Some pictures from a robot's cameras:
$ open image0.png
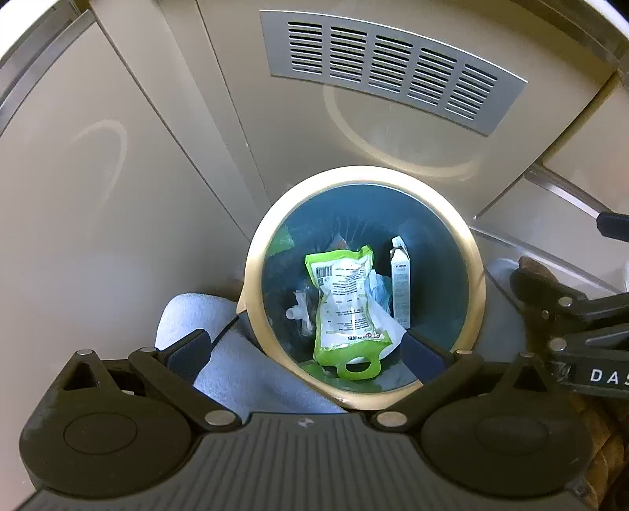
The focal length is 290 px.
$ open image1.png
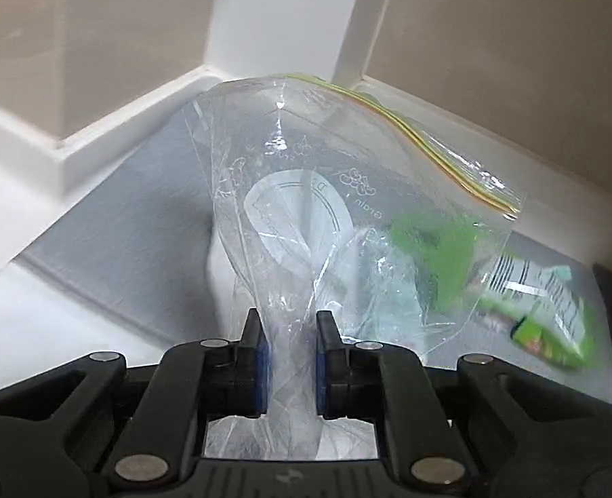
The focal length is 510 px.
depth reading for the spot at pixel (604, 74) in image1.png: 50 cm
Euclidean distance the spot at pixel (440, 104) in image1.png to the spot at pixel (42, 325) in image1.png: 52 cm
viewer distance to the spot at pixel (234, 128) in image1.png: 18 cm
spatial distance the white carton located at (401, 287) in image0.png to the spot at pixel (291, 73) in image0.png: 35 cm
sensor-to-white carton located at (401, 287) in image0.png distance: 45 cm
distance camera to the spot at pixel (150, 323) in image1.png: 34 cm
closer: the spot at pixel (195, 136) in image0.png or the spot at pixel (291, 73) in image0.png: the spot at pixel (291, 73) in image0.png
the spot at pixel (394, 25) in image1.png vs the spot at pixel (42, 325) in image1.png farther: the spot at pixel (394, 25) in image1.png
